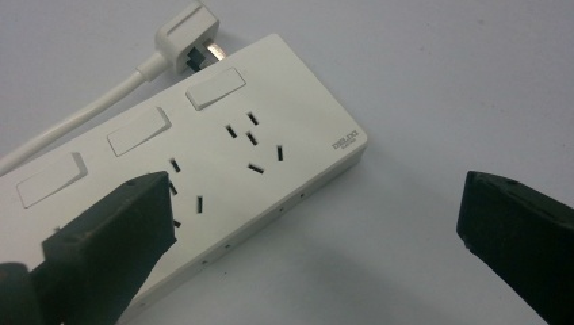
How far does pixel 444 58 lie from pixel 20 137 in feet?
0.876

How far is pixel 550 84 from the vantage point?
0.186 metres

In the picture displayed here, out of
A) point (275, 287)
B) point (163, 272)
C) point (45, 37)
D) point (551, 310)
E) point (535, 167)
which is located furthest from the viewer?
point (45, 37)

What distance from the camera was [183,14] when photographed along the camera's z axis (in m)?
0.159

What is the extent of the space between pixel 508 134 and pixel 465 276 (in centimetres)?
9.0

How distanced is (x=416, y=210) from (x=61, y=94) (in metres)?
0.223

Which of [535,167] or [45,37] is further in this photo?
[45,37]

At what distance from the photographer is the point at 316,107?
0.496 feet

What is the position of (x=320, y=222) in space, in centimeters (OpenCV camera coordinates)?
(1.8, 3.2, 15.4)

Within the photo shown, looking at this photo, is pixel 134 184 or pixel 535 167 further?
pixel 535 167

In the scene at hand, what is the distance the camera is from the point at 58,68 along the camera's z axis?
0.624 ft

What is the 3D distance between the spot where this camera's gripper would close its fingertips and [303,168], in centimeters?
2.7

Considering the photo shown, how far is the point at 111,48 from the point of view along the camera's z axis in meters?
0.197

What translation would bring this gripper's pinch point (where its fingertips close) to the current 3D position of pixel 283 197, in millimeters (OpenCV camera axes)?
(-10, 9, 22)

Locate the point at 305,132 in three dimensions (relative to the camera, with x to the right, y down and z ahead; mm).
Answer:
(9, -15, 146)

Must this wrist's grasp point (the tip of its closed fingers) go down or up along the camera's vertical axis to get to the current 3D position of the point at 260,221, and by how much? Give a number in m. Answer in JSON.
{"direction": "down", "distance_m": 0.021}

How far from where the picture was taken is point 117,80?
0.613 ft

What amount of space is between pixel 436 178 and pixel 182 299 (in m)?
0.147

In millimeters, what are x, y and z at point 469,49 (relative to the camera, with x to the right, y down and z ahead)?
(123, -76, 196)

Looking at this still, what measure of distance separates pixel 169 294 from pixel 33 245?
6.2 centimetres

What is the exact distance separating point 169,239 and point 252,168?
61 millimetres

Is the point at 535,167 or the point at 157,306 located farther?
the point at 535,167

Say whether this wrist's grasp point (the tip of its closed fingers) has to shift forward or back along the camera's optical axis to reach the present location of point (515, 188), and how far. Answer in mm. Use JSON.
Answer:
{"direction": "back", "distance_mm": 40}

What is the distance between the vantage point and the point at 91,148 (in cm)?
14.3

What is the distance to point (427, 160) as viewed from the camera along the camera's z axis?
0.548 feet

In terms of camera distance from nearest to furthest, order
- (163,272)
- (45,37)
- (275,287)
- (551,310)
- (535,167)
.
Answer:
(551,310) < (163,272) < (275,287) < (535,167) < (45,37)

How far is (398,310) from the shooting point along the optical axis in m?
0.139
